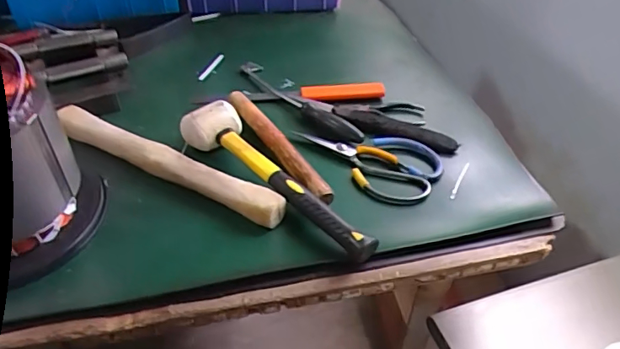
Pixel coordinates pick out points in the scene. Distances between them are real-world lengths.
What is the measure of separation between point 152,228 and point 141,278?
0.213 ft

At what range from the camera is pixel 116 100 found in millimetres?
693

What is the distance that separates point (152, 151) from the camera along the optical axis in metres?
0.586

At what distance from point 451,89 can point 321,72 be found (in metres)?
0.261

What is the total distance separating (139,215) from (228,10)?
0.537 meters

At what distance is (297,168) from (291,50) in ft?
1.418

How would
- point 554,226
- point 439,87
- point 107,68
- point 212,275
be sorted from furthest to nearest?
point 439,87 → point 107,68 → point 554,226 → point 212,275

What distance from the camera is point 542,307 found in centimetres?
66.6

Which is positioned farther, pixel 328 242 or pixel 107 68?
pixel 107 68

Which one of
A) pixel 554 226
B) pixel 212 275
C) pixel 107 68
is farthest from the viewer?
pixel 107 68

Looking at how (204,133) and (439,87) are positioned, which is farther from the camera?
(439,87)

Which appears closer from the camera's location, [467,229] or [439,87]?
[467,229]

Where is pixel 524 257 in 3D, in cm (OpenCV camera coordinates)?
(23.0, 8.9, 53.6)

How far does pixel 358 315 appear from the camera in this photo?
1350 mm

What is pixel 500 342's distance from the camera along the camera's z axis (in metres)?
0.619

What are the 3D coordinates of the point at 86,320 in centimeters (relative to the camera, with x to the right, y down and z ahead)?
(-20.3, 13.2, 45.3)

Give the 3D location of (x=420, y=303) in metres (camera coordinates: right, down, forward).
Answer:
(0.165, 0.193, 0.746)

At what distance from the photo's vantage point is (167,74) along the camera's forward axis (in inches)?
31.55

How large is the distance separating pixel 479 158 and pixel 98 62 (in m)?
0.545

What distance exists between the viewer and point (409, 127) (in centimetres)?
67.5

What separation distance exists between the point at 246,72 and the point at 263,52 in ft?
0.682

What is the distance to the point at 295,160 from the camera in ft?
1.927

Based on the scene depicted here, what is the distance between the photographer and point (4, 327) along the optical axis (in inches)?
17.38
